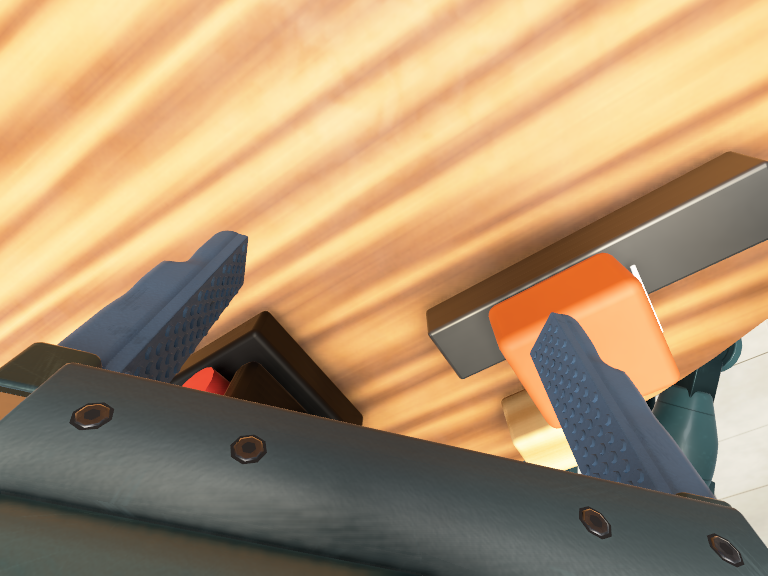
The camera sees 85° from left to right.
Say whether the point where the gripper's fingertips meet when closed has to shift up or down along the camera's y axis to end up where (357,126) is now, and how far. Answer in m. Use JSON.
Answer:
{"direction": "up", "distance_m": 0.123}

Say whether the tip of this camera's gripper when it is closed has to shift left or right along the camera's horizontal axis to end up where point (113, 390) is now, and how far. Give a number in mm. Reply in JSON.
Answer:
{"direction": "left", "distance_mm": 43}

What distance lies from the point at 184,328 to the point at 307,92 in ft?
0.807

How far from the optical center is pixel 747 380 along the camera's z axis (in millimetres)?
1366

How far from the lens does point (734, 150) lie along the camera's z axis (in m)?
0.306

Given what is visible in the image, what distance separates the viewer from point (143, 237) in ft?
1.175

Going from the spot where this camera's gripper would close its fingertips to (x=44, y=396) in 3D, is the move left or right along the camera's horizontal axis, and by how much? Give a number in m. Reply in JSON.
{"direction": "left", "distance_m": 0.050}

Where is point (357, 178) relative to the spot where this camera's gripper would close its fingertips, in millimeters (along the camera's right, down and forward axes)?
(-26, -89, 174)

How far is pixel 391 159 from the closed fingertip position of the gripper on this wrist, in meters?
0.195

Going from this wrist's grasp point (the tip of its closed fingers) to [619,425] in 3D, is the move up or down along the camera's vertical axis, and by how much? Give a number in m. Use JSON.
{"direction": "down", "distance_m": 0.031}

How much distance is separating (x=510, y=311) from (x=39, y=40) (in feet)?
1.231

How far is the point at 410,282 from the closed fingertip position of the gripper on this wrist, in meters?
0.217

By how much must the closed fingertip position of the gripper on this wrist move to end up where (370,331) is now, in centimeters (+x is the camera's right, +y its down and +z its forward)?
(-1.8, 3.8, 24.2)

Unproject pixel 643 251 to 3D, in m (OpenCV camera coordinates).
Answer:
(0.189, -0.027, 0.304)

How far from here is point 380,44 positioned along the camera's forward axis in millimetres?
283

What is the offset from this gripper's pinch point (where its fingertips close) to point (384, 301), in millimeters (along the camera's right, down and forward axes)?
(-4, 9, 226)

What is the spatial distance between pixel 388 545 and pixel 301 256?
1.064ft

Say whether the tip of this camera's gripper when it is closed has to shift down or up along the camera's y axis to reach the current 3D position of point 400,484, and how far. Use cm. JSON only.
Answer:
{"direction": "down", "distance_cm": 2.4}

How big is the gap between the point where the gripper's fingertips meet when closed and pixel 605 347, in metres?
0.169

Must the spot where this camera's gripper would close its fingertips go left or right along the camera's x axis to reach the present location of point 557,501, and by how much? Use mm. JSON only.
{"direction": "right", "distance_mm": 21}
